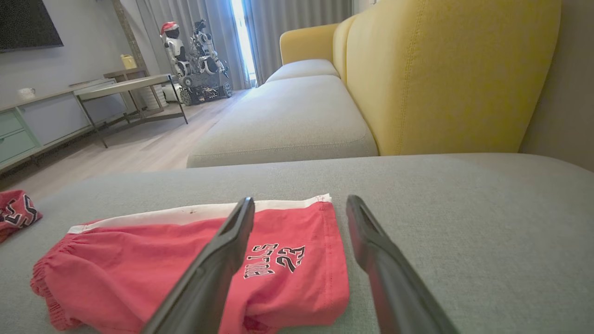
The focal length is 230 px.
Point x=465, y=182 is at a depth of 12.6 inches.
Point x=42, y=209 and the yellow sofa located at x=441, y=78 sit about 32.5 inches from each other.
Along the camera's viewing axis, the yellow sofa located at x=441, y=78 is 17.8 inches out.
